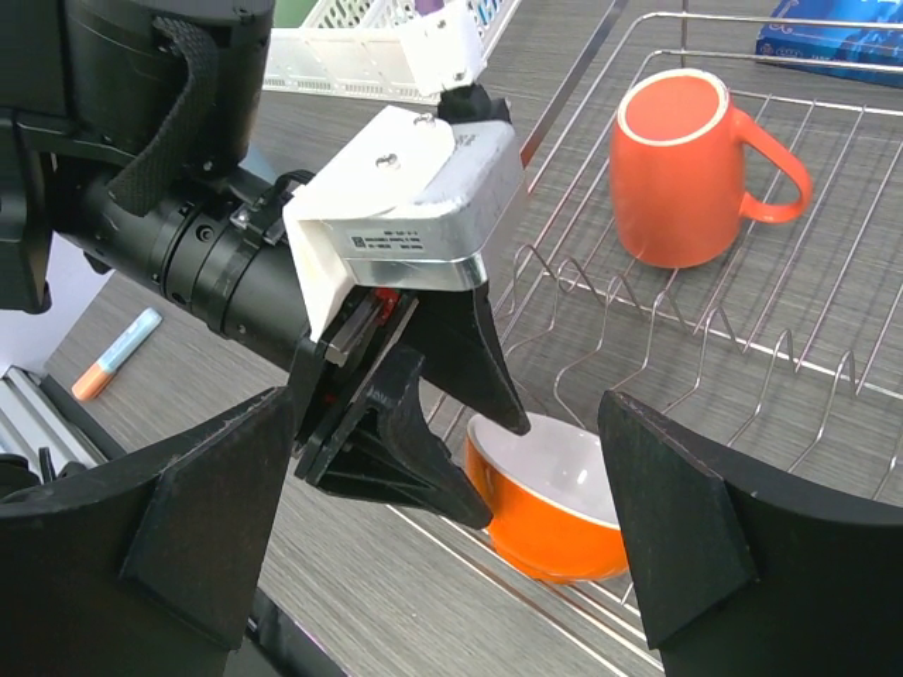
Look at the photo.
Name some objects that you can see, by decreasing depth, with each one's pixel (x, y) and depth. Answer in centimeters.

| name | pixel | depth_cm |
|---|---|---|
| orange and blue marker | [99, 375] | 57.3 |
| blue plastic package | [878, 47] | 38.4 |
| metal dish rack | [785, 351] | 34.8 |
| orange mug | [679, 196] | 31.2 |

